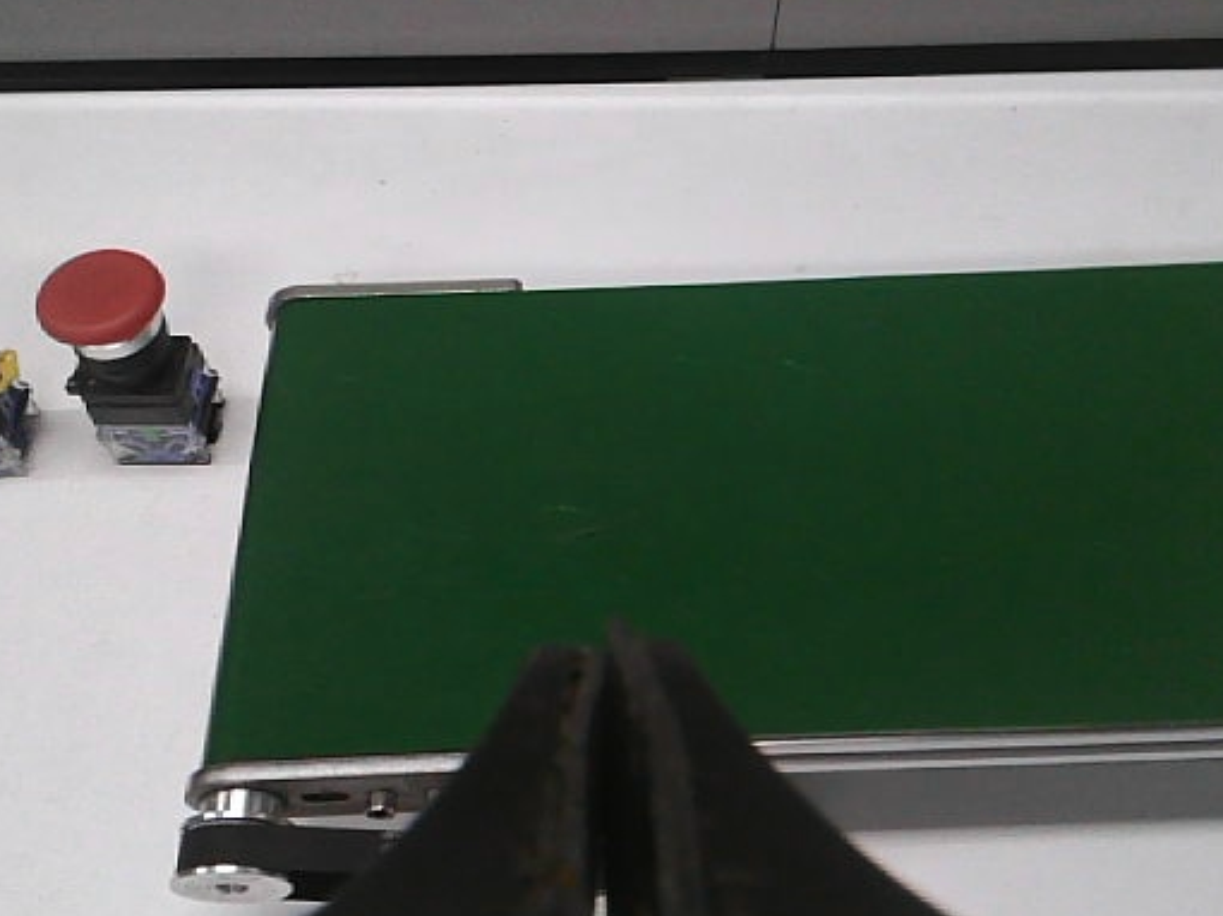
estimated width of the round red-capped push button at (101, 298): 3.7 cm.
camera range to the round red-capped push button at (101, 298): 36.2 cm.
